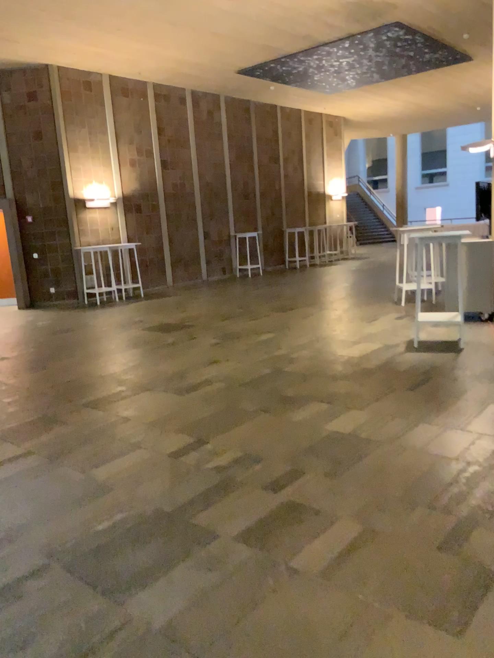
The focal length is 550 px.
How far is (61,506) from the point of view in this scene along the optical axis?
9.63ft

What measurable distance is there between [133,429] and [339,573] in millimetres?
2119

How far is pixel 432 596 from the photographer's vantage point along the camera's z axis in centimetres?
208

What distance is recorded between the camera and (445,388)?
14.4ft

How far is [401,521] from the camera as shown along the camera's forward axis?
8.48ft

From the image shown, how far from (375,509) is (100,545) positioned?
134cm

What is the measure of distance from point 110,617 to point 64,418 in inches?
95.6

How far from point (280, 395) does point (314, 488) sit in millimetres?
1563

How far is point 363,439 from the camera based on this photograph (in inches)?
139

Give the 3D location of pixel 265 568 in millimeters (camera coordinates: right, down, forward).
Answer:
(81, 1045, 2318)

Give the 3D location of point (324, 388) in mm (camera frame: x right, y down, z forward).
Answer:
(662, 561, 4621)

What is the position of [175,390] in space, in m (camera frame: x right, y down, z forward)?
(-0.62, 0.61, 4.81)

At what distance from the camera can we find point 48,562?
244 cm

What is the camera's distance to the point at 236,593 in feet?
7.12

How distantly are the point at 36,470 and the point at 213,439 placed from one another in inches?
44.8

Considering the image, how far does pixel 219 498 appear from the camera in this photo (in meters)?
2.92

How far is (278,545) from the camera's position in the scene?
2.48m
